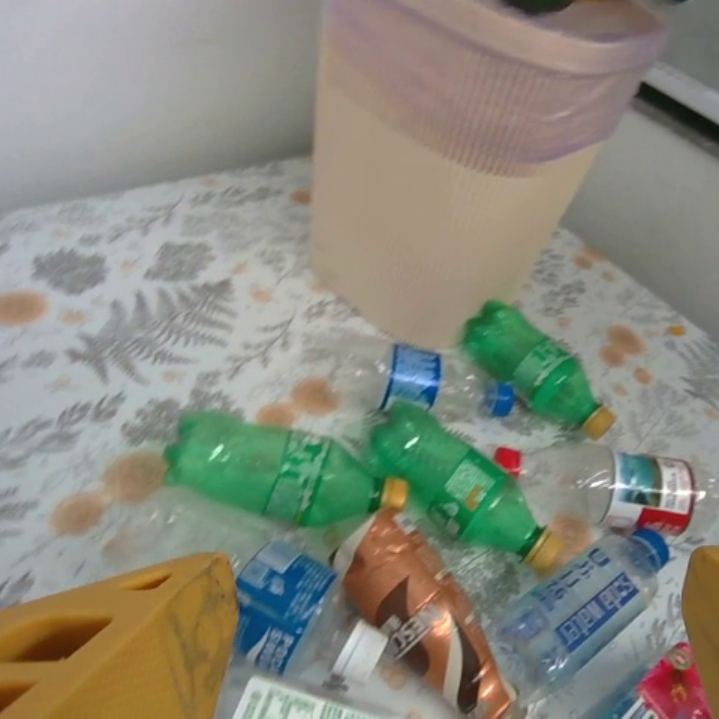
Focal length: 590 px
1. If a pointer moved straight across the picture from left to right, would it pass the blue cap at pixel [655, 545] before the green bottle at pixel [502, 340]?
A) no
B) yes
A
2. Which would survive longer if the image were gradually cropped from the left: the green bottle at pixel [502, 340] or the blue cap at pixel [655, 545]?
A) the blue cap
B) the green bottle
A
